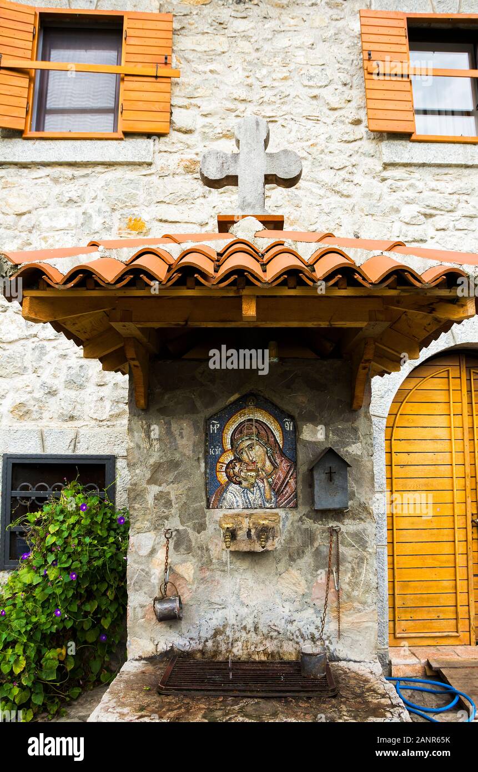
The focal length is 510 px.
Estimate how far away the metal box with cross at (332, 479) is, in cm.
302.5
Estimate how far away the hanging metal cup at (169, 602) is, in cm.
289.6
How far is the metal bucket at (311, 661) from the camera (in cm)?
271.9
